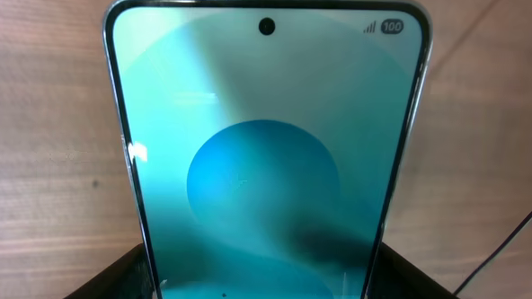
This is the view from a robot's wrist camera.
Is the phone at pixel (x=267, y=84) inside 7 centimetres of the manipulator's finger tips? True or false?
true

